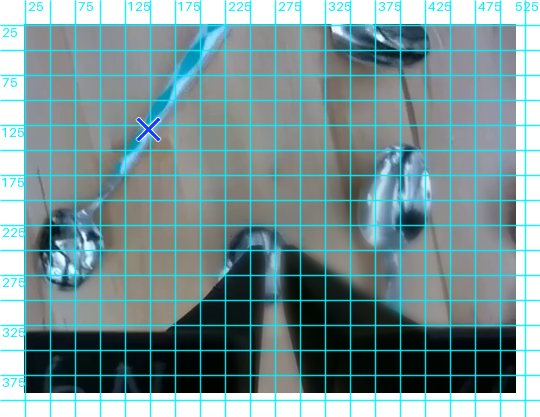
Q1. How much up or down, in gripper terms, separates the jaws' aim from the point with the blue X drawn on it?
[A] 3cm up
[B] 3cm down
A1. A

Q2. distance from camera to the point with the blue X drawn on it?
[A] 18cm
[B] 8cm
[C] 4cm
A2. A

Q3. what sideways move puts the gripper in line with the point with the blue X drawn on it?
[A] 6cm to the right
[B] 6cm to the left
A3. B

